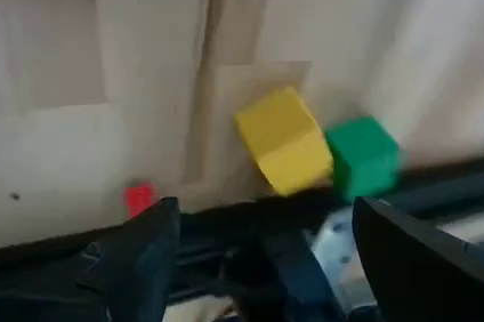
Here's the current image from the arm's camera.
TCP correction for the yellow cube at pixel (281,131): right 0.7 cm, up 0.5 cm
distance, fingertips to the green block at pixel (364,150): 10.5 cm
